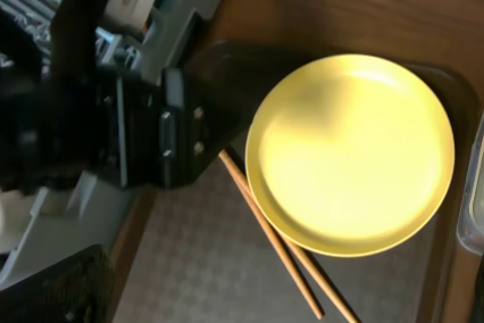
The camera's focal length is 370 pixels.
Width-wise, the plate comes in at 19 centimetres.
